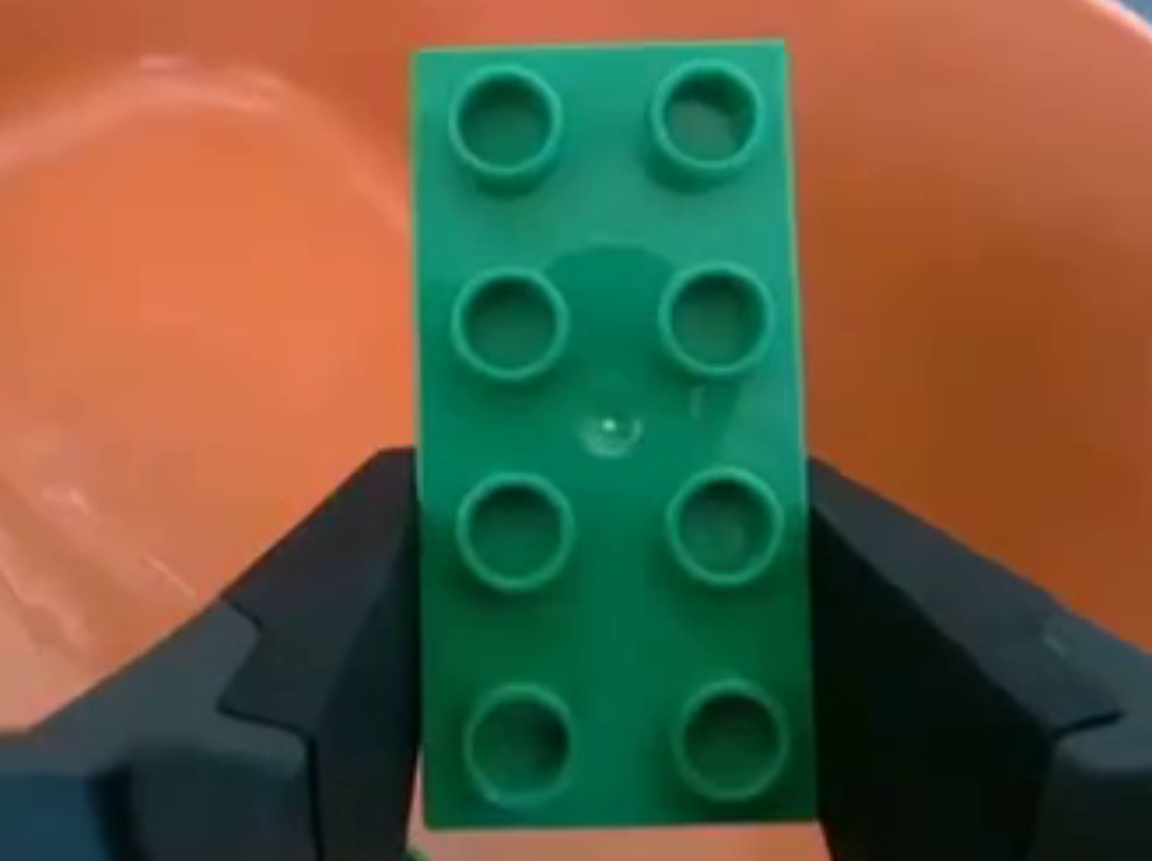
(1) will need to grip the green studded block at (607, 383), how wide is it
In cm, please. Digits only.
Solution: 3.2
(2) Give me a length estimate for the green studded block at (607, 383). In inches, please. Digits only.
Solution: 2.6
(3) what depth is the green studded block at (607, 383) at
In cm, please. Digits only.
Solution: 9.6
